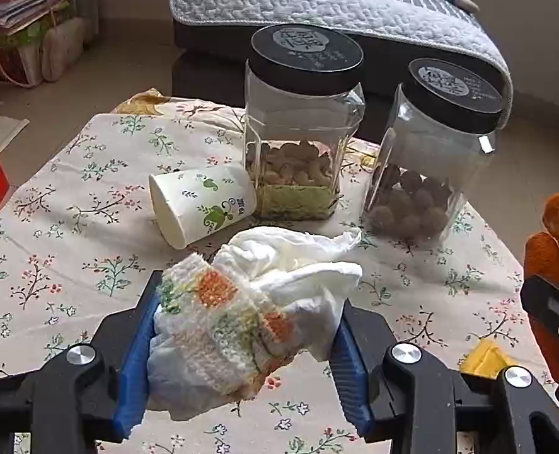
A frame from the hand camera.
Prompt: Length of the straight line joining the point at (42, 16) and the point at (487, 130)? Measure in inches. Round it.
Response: 45in

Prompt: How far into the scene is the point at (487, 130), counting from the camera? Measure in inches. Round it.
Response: 11in

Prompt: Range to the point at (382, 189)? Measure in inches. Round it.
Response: 14in

